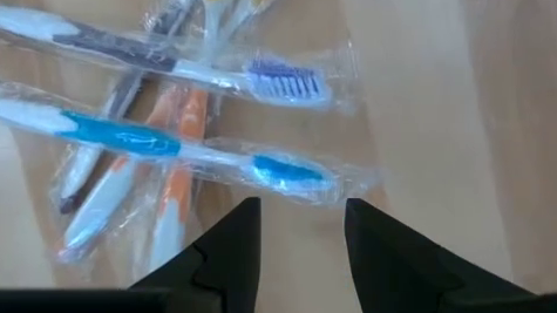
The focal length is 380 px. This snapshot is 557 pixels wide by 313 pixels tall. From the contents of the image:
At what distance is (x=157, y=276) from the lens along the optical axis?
63mm

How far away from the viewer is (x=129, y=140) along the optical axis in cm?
16.1

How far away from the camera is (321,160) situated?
0.169 metres

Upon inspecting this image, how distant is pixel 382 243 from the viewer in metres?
0.077

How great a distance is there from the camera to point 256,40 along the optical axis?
16.4 cm

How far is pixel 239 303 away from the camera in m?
0.073

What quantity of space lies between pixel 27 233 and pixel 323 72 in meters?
0.177

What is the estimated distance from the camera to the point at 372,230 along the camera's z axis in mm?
82

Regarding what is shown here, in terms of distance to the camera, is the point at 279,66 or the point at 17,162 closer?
the point at 279,66

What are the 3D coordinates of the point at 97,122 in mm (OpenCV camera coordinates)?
(-80, -15, 165)

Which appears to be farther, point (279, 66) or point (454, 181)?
point (454, 181)

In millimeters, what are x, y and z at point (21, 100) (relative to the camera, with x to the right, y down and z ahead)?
(-132, -29, 189)

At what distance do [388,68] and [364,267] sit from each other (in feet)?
0.318

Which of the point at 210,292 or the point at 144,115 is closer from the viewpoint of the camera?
the point at 210,292

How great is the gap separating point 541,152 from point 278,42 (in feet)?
0.379

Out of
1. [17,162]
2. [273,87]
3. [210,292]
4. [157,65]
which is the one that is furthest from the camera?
[17,162]

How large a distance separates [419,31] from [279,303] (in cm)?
13.6

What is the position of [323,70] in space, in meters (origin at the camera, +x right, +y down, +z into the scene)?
(0.019, -0.037, 0.163)

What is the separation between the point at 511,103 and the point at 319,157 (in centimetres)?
8.0

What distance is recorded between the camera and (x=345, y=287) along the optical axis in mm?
175

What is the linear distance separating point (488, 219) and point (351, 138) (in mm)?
66

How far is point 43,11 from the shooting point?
18.1cm

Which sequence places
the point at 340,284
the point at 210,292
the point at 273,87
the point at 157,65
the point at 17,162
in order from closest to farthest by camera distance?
the point at 210,292 < the point at 273,87 < the point at 157,65 < the point at 340,284 < the point at 17,162
